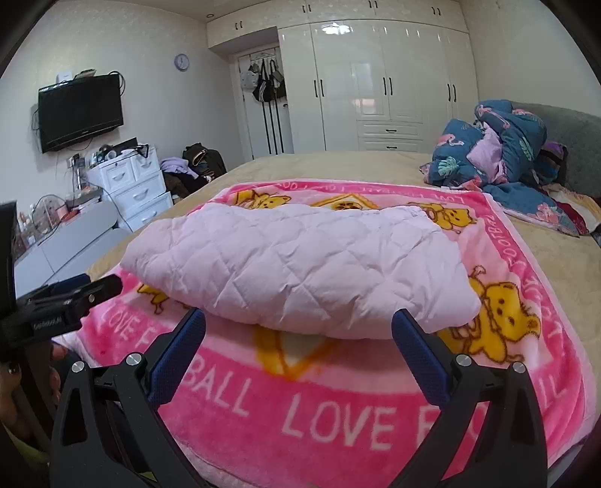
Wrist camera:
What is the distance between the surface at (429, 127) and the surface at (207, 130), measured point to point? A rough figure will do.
~2.7 metres
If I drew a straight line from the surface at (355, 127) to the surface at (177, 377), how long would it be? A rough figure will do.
Close to 2.8 metres.
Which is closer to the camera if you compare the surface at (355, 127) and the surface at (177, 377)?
Should be the surface at (177, 377).
